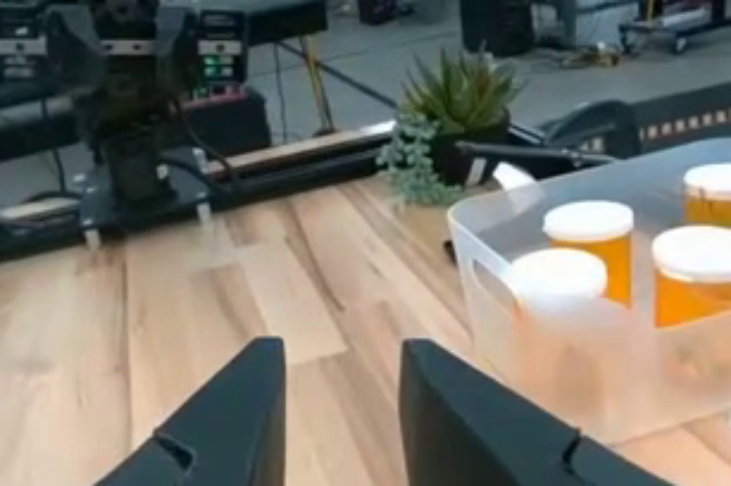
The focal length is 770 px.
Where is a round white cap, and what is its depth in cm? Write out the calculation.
Pixel: (582, 220)
Opposite edges: (544, 221), (632, 221)
Apparent size = 632 - 544 = 88 px
True size ≈ 4.4 cm
Depth = focal length × true size / apparent size = 770 × 4.4 / 88 = 38.5 cm
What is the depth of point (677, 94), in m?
3.621
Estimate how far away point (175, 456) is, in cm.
7.0
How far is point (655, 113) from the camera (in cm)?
342.1
